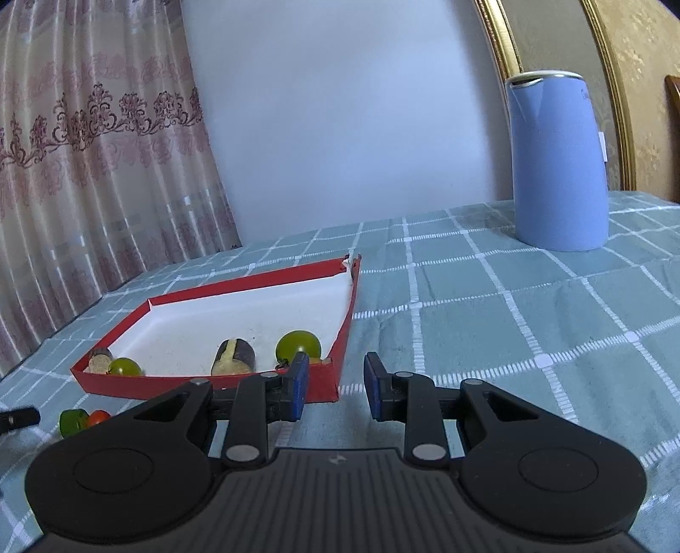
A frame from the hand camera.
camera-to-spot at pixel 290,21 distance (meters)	0.902
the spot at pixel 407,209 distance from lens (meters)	1.078
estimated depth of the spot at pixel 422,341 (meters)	0.249
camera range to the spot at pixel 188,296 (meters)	0.416
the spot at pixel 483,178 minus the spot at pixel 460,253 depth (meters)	0.524
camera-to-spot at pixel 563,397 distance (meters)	0.151
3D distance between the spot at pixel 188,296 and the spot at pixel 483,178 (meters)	0.925
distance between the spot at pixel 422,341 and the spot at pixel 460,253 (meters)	0.192
